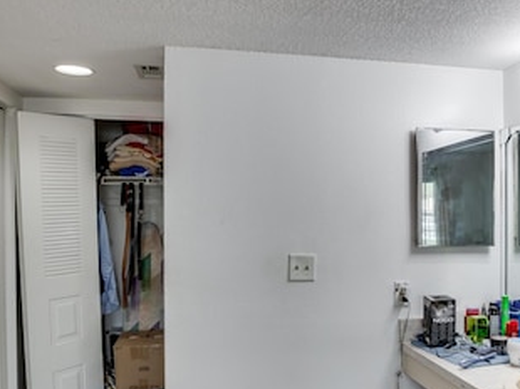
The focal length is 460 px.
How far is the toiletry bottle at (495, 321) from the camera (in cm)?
219.9
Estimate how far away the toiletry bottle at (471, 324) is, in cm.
219.2
